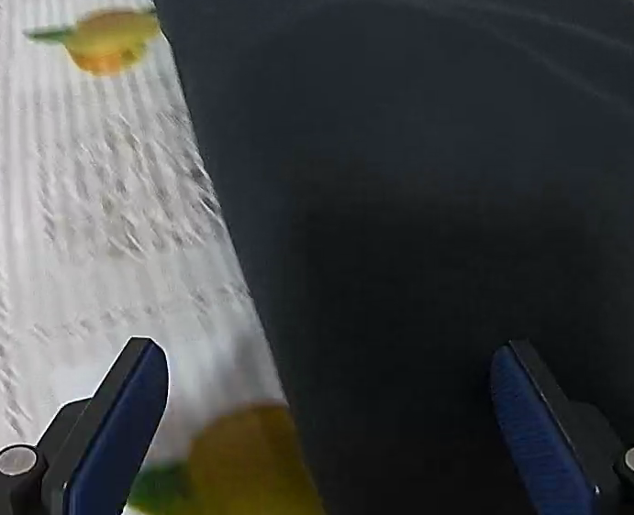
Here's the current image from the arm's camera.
depth from camera for the point @ column 502, row 207
(Unit: centimeters) Use a full sentence.
Measured from the camera, the point @ column 502, row 207 is 15.1cm away.
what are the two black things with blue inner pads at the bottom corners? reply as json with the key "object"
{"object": "gripper fingers"}
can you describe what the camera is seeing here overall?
it's a close-up view between two gripper fingers with blue pads. a large dark, plain piece of what looks like fabric fills most of the right side, and a whitish ribbed surface with yellow-orange fruit-like prints and bits of green shows on the left.
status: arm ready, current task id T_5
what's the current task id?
T_5
